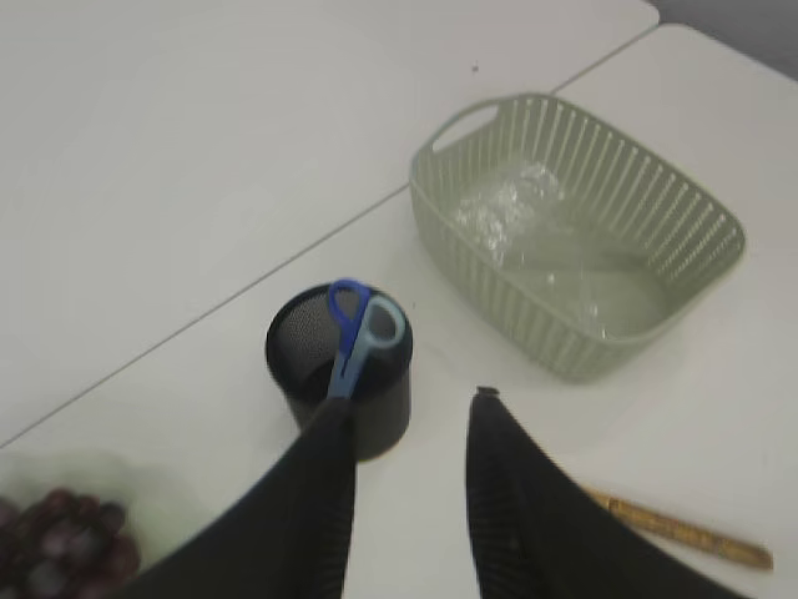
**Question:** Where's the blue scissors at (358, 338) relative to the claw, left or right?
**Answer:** left

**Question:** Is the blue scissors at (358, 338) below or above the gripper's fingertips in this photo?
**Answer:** above

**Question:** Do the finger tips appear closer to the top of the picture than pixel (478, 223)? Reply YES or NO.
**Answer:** NO

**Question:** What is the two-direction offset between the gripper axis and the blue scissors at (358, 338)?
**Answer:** 2.7 cm to the left, 8.5 cm down

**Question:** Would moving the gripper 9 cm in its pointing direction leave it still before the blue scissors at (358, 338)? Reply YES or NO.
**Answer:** YES

